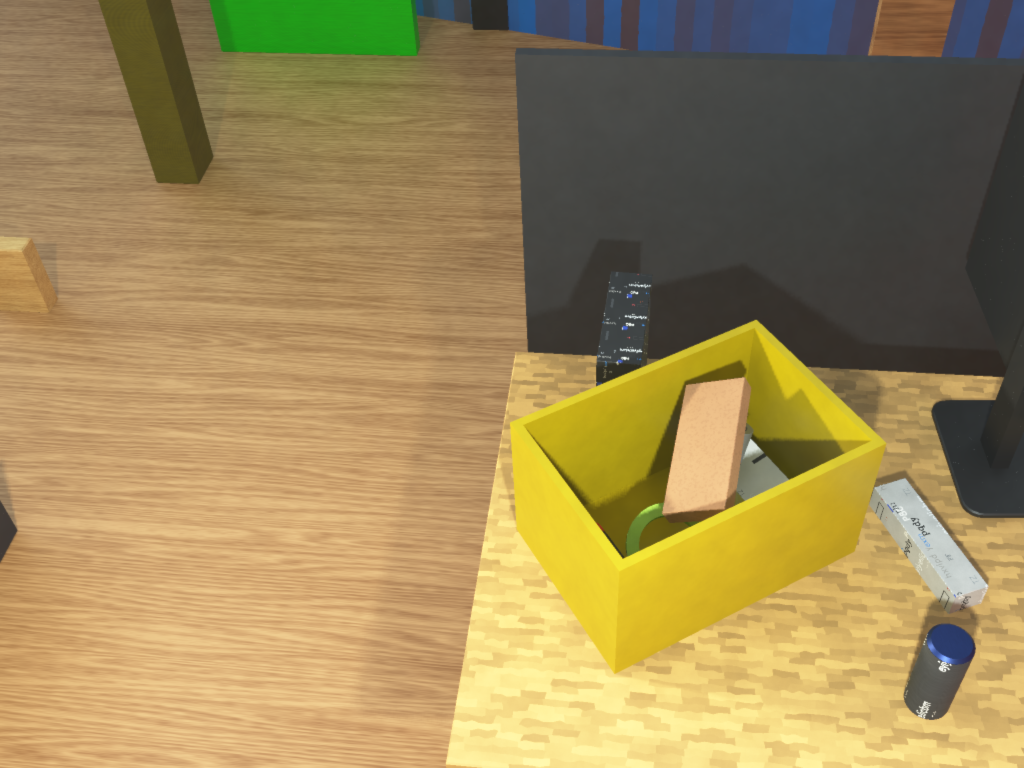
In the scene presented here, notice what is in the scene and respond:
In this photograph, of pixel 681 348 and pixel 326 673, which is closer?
pixel 681 348

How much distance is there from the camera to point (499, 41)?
4406 millimetres

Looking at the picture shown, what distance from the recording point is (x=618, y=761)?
1.311m

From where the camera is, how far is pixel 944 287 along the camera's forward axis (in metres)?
1.884

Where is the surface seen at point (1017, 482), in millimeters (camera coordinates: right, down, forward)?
(711, 139, 1566)

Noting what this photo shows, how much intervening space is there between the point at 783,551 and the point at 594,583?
255mm

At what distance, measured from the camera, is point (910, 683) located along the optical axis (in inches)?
51.99

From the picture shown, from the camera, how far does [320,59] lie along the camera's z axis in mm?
4364

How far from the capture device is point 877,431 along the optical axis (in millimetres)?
1658

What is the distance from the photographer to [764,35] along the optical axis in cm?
406.4

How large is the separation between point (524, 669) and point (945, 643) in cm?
49.9

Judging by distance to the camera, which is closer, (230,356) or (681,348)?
(681,348)

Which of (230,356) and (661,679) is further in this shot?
(230,356)

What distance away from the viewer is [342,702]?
94.36 inches

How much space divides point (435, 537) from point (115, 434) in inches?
37.51

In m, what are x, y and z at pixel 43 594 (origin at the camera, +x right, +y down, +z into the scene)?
(-1.106, 0.497, 2.628)

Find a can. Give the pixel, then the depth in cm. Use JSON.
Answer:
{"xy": [939, 671], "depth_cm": 125.6}

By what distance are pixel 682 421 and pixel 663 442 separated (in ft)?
0.435
